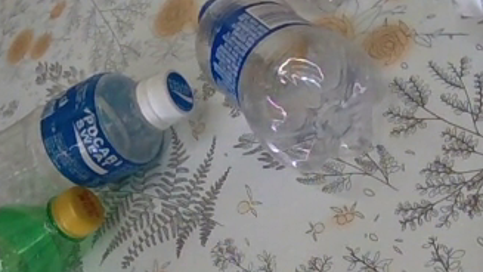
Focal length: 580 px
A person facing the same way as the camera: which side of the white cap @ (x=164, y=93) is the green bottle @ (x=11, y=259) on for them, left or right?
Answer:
left
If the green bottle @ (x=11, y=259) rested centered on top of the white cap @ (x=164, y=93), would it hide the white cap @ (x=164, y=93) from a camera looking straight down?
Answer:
yes
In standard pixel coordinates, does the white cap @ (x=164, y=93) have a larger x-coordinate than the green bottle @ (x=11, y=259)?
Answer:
yes
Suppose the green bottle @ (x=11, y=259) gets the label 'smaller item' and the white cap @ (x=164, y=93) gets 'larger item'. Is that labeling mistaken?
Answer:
yes
